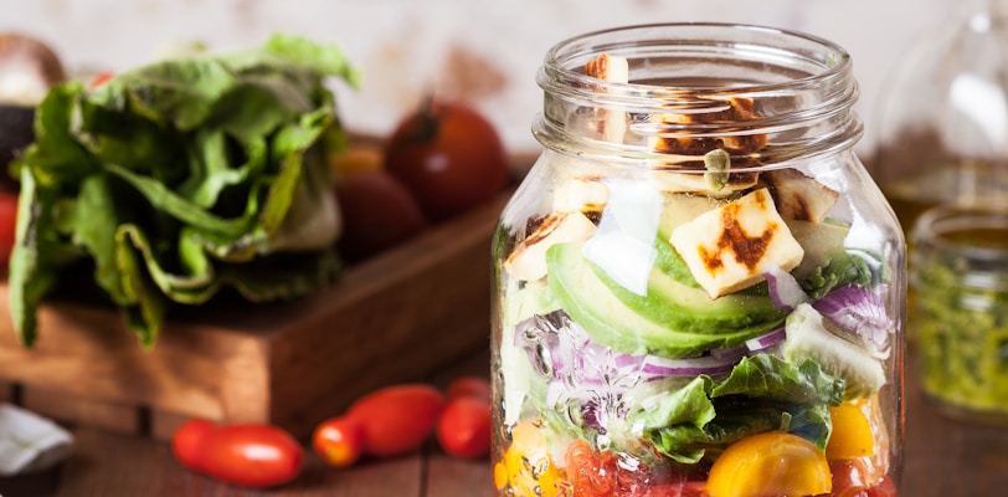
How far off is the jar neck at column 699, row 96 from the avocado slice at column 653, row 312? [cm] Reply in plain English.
The segment joining the avocado slice at column 653, row 312 and the jar neck at column 699, row 96 has a length of 5 cm.
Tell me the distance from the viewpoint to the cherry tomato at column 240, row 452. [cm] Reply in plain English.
The range from the camera to the cherry tomato at column 240, row 452 is 64 cm.
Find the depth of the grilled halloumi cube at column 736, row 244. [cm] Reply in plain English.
Along the camera's viewing axis, the grilled halloumi cube at column 736, row 244 is 47 cm out.
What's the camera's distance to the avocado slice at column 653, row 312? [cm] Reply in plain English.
The camera sees the avocado slice at column 653, row 312 at a depth of 47 cm.
